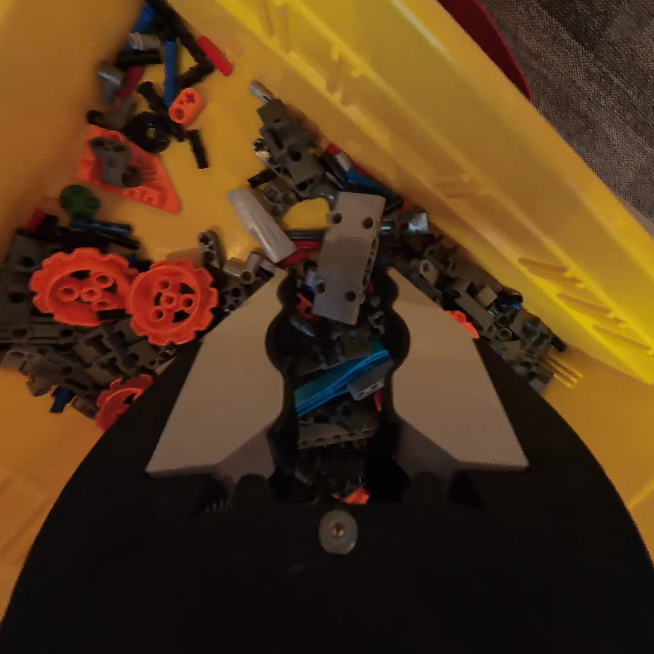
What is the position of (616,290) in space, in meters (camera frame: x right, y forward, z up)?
(0.087, 0.095, 0.012)

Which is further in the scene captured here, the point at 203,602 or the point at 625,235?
the point at 625,235

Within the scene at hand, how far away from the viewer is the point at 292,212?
160 mm

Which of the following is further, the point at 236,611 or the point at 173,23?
the point at 173,23

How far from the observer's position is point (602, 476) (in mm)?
61

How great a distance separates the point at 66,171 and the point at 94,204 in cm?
1.7

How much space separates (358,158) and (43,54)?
0.375 ft

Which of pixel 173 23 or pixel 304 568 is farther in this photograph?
pixel 173 23

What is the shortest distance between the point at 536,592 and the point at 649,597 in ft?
0.059

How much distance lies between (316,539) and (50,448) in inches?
6.60

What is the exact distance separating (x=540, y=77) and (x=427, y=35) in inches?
39.46

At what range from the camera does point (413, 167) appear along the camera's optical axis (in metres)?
0.109

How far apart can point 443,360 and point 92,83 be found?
172 mm

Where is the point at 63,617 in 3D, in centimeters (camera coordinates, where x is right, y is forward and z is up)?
(-3.5, 5.1, -3.9)

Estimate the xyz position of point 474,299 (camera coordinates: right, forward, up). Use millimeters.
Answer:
(75, 162, 15)

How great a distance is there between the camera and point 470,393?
7.8 centimetres

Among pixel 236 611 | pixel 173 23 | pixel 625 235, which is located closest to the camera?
pixel 236 611

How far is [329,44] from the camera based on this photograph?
7.7cm

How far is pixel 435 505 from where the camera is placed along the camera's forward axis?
55mm

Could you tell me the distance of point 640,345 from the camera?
11.5 cm

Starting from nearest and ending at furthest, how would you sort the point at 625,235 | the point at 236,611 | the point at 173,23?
1. the point at 236,611
2. the point at 625,235
3. the point at 173,23

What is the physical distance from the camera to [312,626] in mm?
45

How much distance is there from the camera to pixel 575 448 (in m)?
0.066
